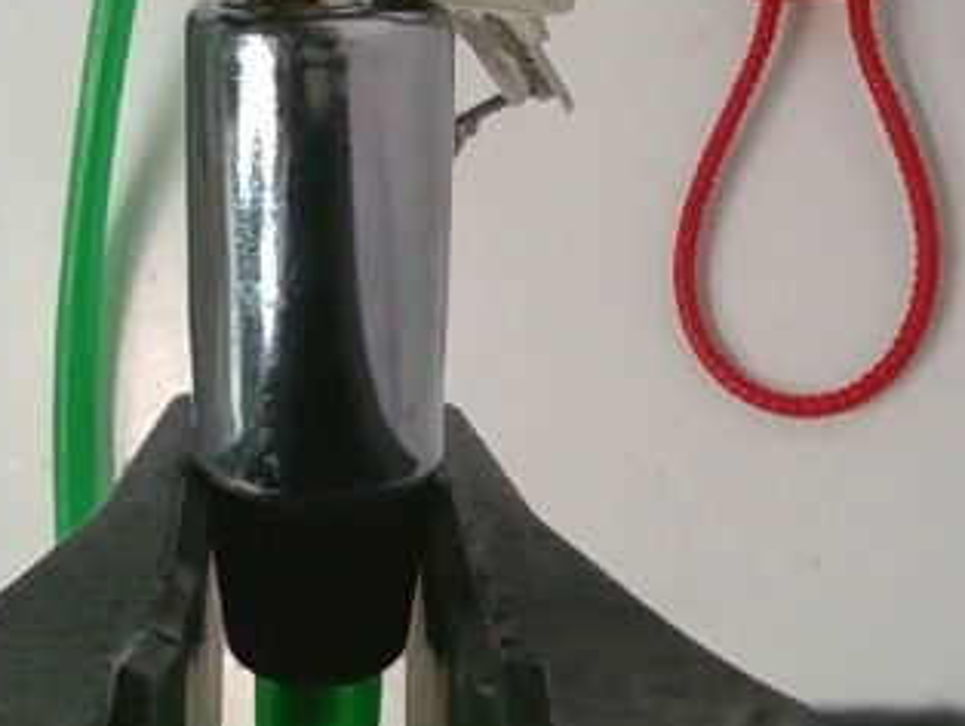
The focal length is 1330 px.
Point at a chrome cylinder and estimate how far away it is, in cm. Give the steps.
Pixel: (315, 81)
Edge pixels: (321, 10), (321, 502)
Size in pixels = 502 - 10 = 492 px
Physical size ≈ 3.9 cm
Distance = focal length * physical size / size in pixels = 1330 * 3.9 / 492 = 10.5 cm
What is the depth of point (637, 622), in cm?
8.7
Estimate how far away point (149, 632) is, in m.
0.085
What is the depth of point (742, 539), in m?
0.311
